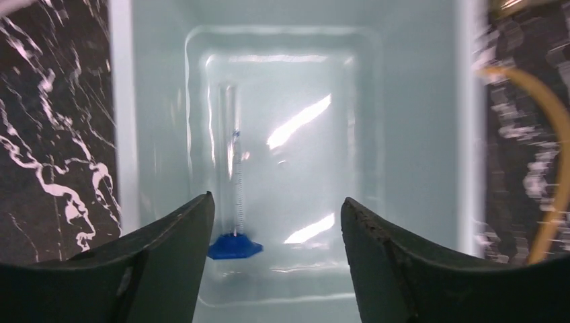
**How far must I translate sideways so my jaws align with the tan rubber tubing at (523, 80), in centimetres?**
28.8 centimetres to the right.

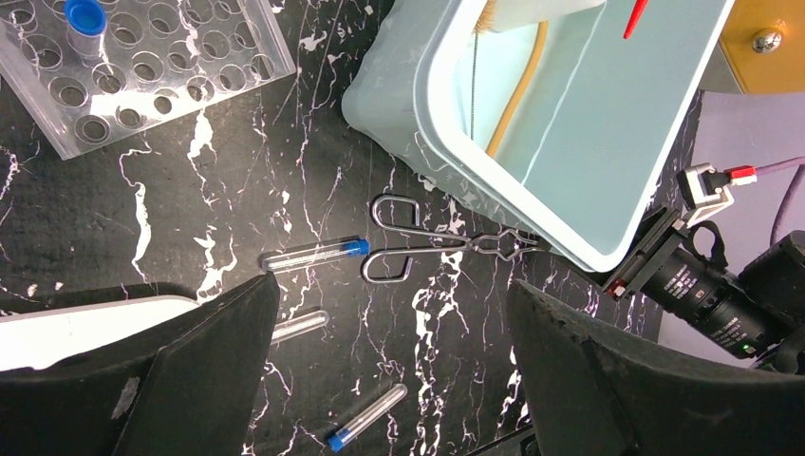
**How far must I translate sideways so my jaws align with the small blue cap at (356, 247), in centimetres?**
2.8 centimetres to the left.

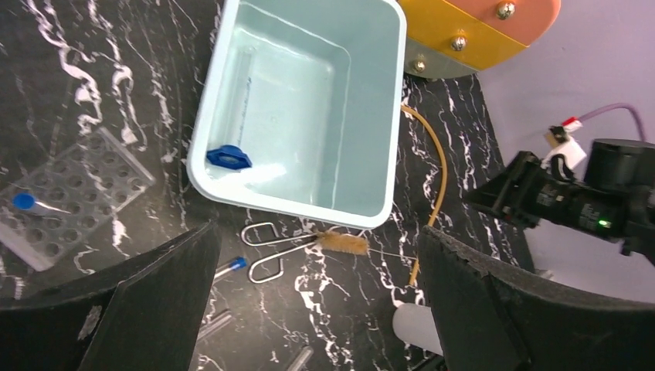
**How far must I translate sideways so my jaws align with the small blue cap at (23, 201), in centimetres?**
23.7 centimetres to the left.

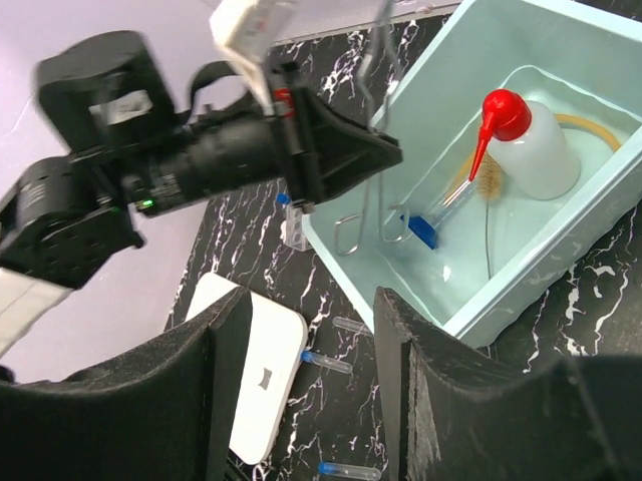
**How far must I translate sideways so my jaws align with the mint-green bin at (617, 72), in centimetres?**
22.9 centimetres to the right.

